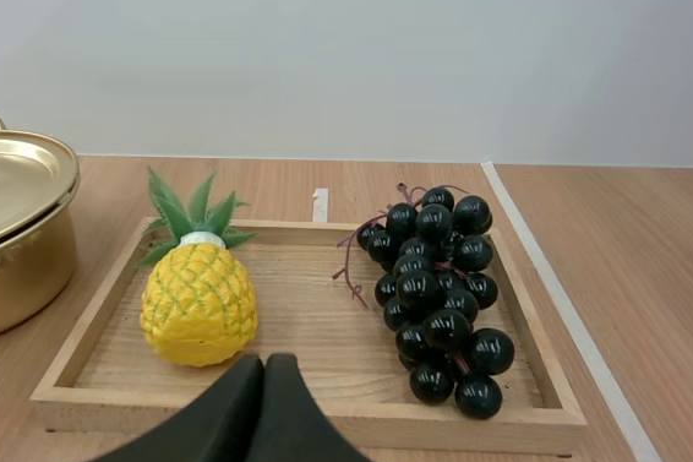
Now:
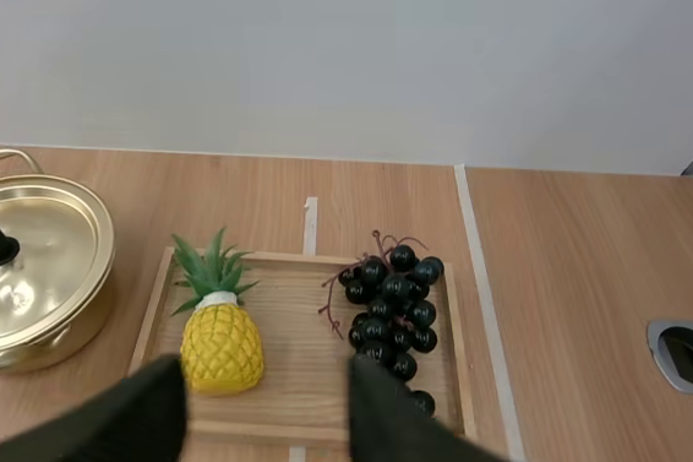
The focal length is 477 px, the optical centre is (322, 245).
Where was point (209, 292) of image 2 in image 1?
[189, 231]
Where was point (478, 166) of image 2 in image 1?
[507, 163]
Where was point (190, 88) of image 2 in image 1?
[188, 71]
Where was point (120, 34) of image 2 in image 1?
[117, 6]
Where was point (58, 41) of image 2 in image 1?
[51, 16]
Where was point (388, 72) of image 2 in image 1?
[402, 43]
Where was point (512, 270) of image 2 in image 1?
[572, 247]
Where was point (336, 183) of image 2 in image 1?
[348, 177]
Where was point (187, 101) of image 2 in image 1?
[185, 88]
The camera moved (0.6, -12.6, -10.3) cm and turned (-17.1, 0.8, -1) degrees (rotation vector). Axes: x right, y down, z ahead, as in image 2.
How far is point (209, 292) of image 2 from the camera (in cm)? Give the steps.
Same point in image 1: (189, 231)
Lens distortion: small
With the camera's turn undone = (189, 231) rotated by (17.1, -0.8, 1) degrees = (176, 80)
Parallax in y = 80 − 292 = -212 px
Pixels from centre = 80 − 245 = -165 px
Depth = (focal length × move down − pixels from centre × move ahead) ÷ parallax = (477 × (-12.6) − (-165) × (-10.3)) ÷ (-212) = (-6010.2 − 1699.5) ÷ (-212) = -7709.7 ÷ (-212) = 36.4 cm
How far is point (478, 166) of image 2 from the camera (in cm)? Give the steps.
Same point in image 1: (507, 163)
Lens distortion: small
With the camera's turn undone = (507, 163) rotated by (17.1, -0.8, 1) degrees = (521, 8)
Parallax in y = 8 − 166 = -158 px
Pixels from centre = 8 − 245 = -237 px
Depth = (focal length × move down − pixels from centre × move ahead) ÷ parallax = (477 × (-12.6) − (-237) × (-10.3)) ÷ (-158) = (-6010.2 − 2441.1) ÷ (-158) = -8451.3 ÷ (-158) = 53.5 cm
